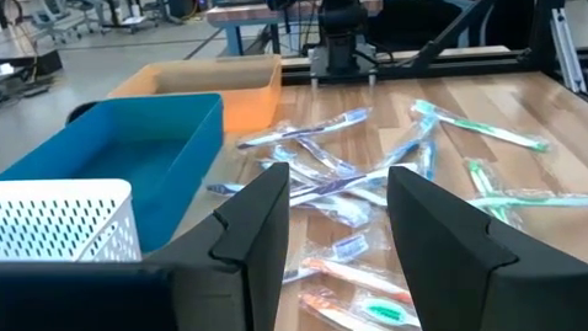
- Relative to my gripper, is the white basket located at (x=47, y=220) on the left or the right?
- left
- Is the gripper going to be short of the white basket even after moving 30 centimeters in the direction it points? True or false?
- false
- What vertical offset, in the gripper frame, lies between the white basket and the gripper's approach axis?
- 15.1 centimeters down
